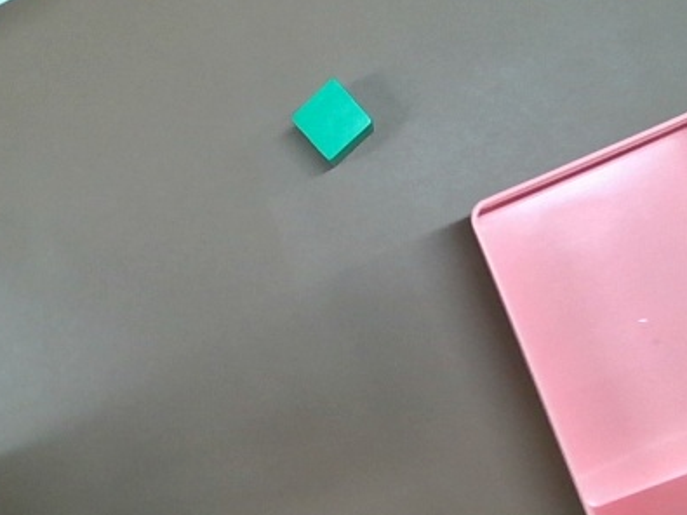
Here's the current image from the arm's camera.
The green cube @ [333, 120] appears at a camera distance of 557 millimeters.
To grasp the green cube @ [333, 120], the gripper must open about 54 millimeters.
Relative to the camera, the pink bin @ [670, 268] sits at a depth of 601 millimeters.
The distance of the pink bin @ [670, 268] from the green cube @ [333, 120] is about 327 millimeters.
